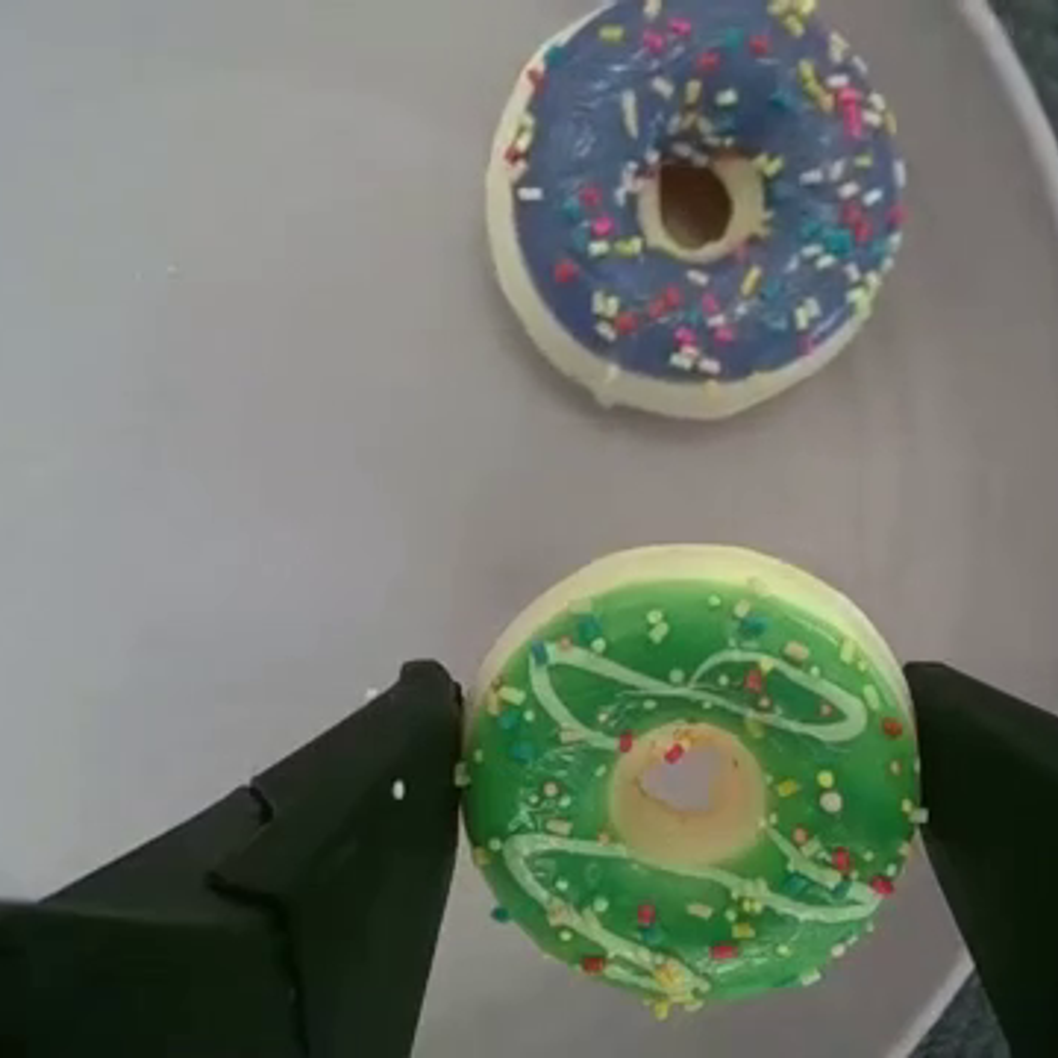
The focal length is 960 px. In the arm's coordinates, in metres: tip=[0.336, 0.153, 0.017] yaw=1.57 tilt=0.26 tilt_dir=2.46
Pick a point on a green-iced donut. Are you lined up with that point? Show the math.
Green-iced donut: pixel (686, 792)
Going straight down, the gripper lands at: (681, 695)
Gap right in the image: about -0.005 m
Gap up in the image: about -0.002 m
Image right, in the arm's axes = (cos(yaw), sin(yaw)) = (cos(1.57), sin(1.57)) = (0.001, 1.000)
Image up, in the arm's axes = (-sin(yaw), cos(yaw)) = (-1.000, 0.001)
Move = gap right * image right + gap up * image up = -0.005 * (0.001, 1.000) + (-0.002) * (-1.000, 0.001) = (0.002, -0.005) m
New position = tip + move = (0.336, 0.153) + (0.002, -0.005) = (0.338, 0.148) m
Distance to move = sqrt(0.002^2 + (-0.005)^2) = 0.005 m
Lined up (within 0.02 m)? 0.005 < 0.02, so yes
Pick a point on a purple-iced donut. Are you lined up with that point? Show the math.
Purple-iced donut: pixel (700, 201)
Going straight down, the gripper lands at: (681, 695)
Gap right in the image: about 0.003 m
Gap up in the image: about 0.055 m
Image right, in the arm's axes = (cos(yaw), sin(yaw)) = (cos(1.57), sin(1.57)) = (0.001, 1.000)
Image up, in the arm's axes = (-sin(yaw), cos(yaw)) = (-1.000, 0.001)
Move = gap right * image right + gap up * image up = 0.003 * (0.001, 1.000) + 0.055 * (-1.000, 0.001) = (-0.055, 0.003) m
New position = tip + move = (0.336, 0.153) + (-0.055, 0.003) = (0.281, 0.156) m
Distance to move = sqrt((-0.055)^2 + 0.003^2) = 0.055 m
Lined up (within 0.02 m)? 0.055 >= 0.02, so no
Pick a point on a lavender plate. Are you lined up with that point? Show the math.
Lavender plate: pixel (36, 386)
Going straight down, the gripper lands at: (681, 695)
Gap right in the image: about -0.071 m
Gap up in the image: about 0.035 m
Image right, in the arm's axes = (cos(yaw), sin(yaw)) = (cos(1.57), sin(1.57)) = (0.001, 1.000)
Image up, in the arm's axes = (-sin(yaw), cos(yaw)) = (-1.000, 0.001)
Move = gap right * image right + gap up * image up = -0.071 * (0.001, 1.000) + 0.035 * (-1.000, 0.001) = (-0.035, -0.071) m
New position = tip + move = (0.336, 0.153) + (-0.035, -0.071) = (0.301, 0.082) m
Distance to move = sqrt((-0.035)^2 + (-0.071)^2) = 0.079 m
Lined up (within 0.02 m)? 0.079 >= 0.02, so no
